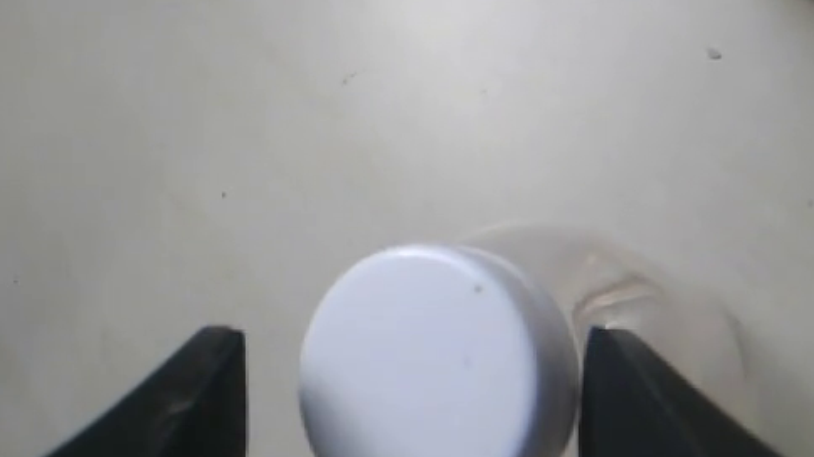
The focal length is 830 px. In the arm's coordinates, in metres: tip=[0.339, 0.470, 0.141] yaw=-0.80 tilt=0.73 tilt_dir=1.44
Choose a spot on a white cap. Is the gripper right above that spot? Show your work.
White cap: at (434, 375)
Where the gripper would land: (417, 385)
Offset right in the picture ≈ 0.008 m
Offset up in the picture ≈ 0.002 m
Picture right, in the arm's axes = (cos(yaw), sin(yaw)) = (cos(-0.80), sin(-0.80)) = (0.697, -0.717)
Picture up, in the arm's axes = (-sin(yaw), cos(yaw)) = (0.717, 0.697)
Move = offset right · picture right + offset up · picture up = 0.008 · (0.697, -0.717) + 0.002 · (0.717, 0.697) = (0.007, -0.004) m
New position = tip + move = (0.339, 0.470) + (0.007, -0.004) = (0.346, 0.466) m
Length of the move = √(0.007² + (-0.004)²) = 0.008 m
Lined up (within 0.02 m)? 0.008 < 0.02, so yes
